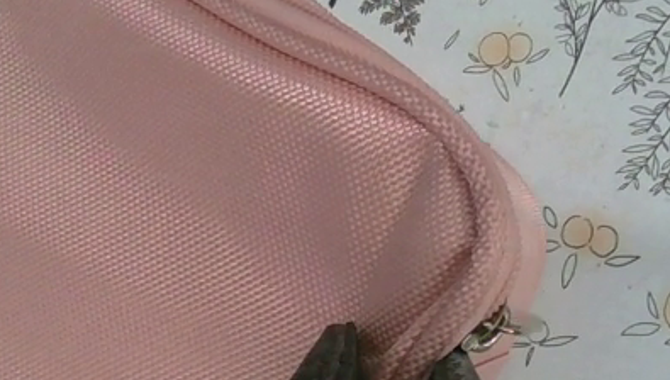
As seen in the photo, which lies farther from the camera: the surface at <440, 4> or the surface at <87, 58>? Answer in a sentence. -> In this photo, of the surface at <440, 4> and the surface at <87, 58>, the more distant one is the surface at <440, 4>.
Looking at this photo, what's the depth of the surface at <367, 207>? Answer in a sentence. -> The camera is separated from the surface at <367, 207> by 14.1 centimeters.
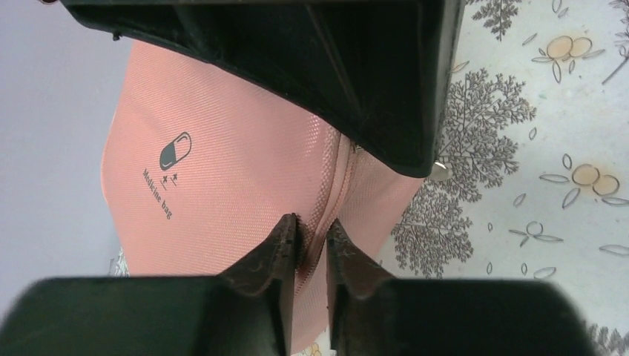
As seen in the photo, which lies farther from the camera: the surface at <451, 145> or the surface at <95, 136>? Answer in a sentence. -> In this photo, of the surface at <451, 145> and the surface at <95, 136>, the more distant one is the surface at <95, 136>.
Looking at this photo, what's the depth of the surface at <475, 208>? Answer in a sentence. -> The camera is separated from the surface at <475, 208> by 17.0 centimeters.
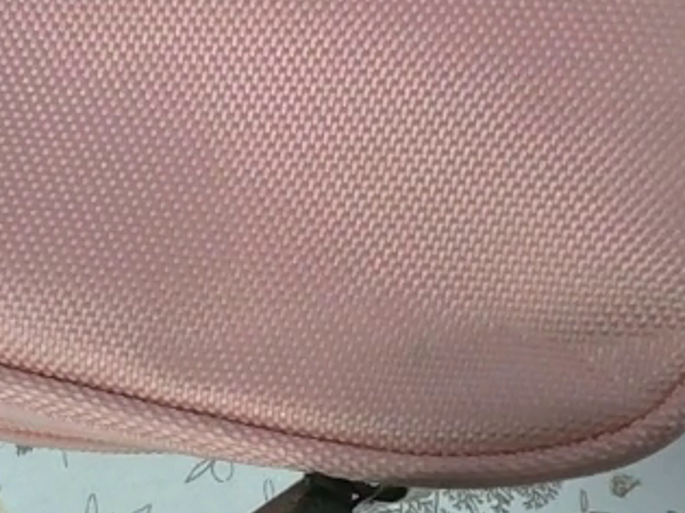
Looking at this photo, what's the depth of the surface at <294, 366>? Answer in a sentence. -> The camera is separated from the surface at <294, 366> by 12.3 centimeters.
